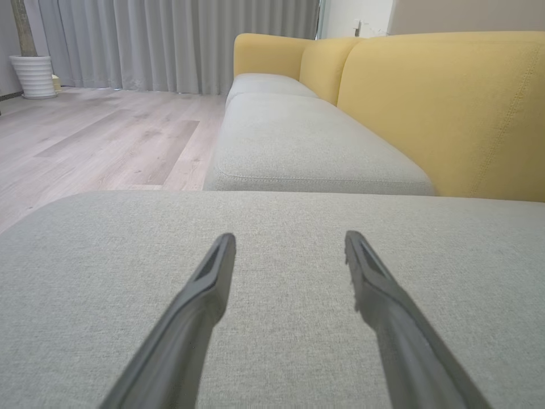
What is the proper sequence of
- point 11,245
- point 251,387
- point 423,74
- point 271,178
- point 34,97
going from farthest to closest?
1. point 34,97
2. point 423,74
3. point 271,178
4. point 11,245
5. point 251,387

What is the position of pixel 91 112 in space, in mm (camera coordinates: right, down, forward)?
(-1488, -758, 2352)

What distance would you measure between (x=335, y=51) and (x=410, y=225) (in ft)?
5.068

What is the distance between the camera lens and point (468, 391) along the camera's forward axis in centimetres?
4.8

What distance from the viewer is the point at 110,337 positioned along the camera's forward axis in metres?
0.211

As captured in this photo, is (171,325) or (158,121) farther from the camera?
(158,121)

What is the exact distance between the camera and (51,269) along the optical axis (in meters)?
0.276

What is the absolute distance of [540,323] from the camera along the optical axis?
227 millimetres

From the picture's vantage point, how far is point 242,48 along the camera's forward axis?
8.440 feet

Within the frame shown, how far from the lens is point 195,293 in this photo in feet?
0.253

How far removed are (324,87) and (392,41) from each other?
2.342 ft

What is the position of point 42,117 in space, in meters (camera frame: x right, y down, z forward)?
(-1.718, -0.653, 2.132)

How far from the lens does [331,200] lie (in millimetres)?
436

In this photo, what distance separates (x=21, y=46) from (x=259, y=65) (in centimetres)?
217.5

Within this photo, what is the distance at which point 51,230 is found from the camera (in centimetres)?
33.8

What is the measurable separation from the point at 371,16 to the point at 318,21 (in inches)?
60.51

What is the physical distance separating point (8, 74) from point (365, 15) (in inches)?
122.00

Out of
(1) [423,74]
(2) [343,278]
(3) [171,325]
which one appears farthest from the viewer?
(1) [423,74]

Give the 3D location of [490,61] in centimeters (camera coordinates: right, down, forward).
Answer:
(47.9, -31.5, 57.6)

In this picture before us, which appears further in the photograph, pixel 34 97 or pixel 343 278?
pixel 34 97

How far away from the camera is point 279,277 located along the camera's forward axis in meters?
0.269

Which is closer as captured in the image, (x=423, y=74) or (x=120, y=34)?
(x=423, y=74)

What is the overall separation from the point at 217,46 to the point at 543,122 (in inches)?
136.80
